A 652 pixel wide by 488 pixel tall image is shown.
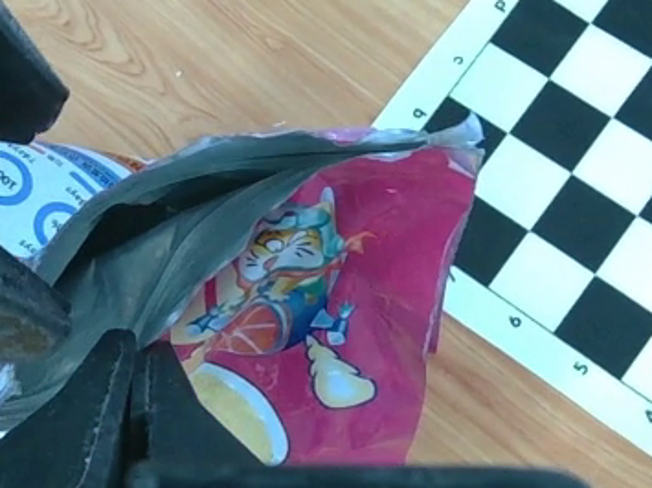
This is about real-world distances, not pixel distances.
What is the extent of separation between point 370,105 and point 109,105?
14.3 centimetres

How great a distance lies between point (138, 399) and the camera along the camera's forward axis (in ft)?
0.35

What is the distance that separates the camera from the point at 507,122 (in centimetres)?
43.4

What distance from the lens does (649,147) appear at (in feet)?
1.42

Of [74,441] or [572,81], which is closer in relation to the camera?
[74,441]

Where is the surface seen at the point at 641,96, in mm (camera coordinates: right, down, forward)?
(157, -75, 440)

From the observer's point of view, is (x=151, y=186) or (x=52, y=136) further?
(x=52, y=136)

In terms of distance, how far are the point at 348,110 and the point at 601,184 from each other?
0.430 feet

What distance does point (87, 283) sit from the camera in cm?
13.8

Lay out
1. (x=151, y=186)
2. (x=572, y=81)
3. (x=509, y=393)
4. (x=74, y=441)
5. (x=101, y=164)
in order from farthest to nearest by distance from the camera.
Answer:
(x=572, y=81) → (x=509, y=393) → (x=101, y=164) → (x=151, y=186) → (x=74, y=441)

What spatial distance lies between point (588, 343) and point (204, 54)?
248mm

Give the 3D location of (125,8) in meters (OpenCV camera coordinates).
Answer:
(-0.115, -0.136, 0.443)

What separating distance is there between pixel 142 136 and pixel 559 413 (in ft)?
0.83

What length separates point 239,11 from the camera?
1.459 ft

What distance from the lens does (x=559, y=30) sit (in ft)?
1.47

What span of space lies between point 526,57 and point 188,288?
0.35 m

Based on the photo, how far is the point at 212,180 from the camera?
0.14 meters

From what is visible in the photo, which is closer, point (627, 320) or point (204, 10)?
point (627, 320)

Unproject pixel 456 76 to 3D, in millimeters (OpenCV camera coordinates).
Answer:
(66, -89, 439)

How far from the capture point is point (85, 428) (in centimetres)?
9.2

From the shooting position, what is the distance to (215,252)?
139 mm

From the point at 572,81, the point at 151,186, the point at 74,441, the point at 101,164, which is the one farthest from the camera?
the point at 572,81
